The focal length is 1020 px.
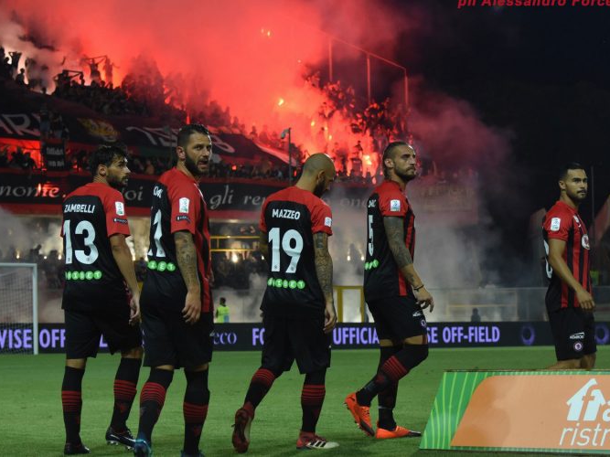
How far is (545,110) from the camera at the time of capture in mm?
66758

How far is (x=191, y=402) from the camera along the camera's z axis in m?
6.81

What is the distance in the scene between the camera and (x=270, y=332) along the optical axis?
26.1 ft

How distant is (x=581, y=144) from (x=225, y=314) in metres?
41.1

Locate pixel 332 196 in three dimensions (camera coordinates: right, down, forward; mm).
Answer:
(1310, -1506, 48765)

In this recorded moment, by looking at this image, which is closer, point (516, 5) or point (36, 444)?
point (36, 444)

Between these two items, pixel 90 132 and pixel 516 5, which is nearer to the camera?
pixel 90 132

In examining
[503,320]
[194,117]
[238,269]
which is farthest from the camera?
[194,117]

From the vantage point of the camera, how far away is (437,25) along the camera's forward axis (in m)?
64.9

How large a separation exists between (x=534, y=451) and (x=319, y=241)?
235cm

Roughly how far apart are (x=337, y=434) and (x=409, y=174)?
231 cm

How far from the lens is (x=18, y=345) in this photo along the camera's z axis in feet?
93.0

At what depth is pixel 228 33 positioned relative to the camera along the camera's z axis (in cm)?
6114

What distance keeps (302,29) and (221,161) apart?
18968 millimetres

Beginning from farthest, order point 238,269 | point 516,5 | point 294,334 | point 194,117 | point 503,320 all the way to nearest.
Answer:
point 516,5, point 194,117, point 238,269, point 503,320, point 294,334

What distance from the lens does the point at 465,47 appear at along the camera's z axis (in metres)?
65.6

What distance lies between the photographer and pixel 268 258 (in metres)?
7.97

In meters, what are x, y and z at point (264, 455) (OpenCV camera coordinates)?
(-0.29, 1.64, 7.39)

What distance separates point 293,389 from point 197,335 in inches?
297

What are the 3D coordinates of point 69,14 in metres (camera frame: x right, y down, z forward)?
(-13.04, -11.86, 56.77)

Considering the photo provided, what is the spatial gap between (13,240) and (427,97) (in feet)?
100

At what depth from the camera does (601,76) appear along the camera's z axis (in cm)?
6637
